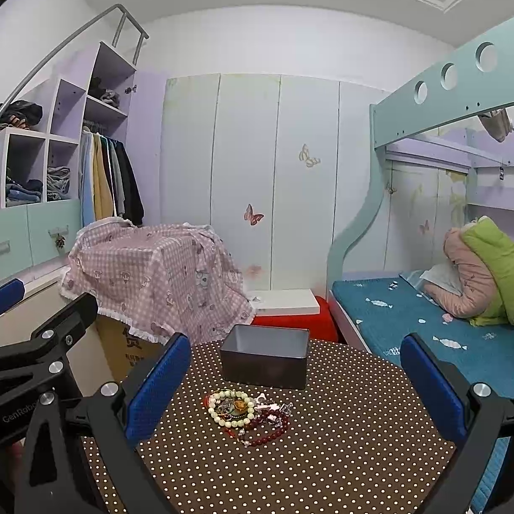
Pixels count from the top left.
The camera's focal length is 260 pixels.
* **the white board located at [306, 165] width estimate:** 0.387 m.
